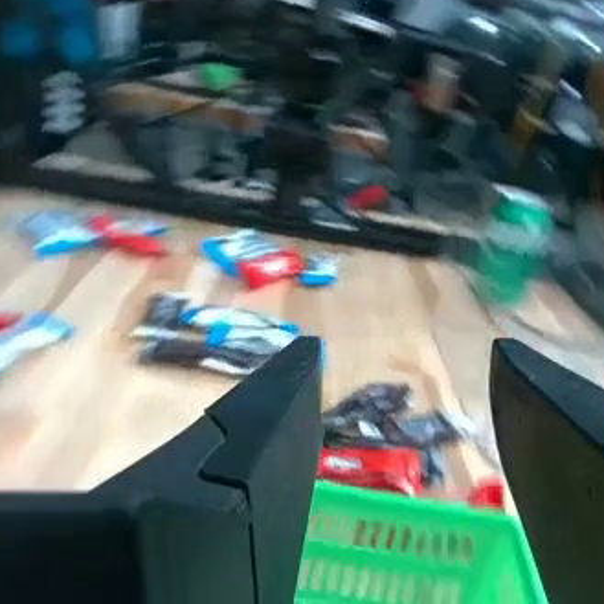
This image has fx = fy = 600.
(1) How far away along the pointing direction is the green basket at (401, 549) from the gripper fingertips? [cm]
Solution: 10.9cm
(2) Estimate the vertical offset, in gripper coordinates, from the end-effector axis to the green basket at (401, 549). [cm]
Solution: 15.5cm down
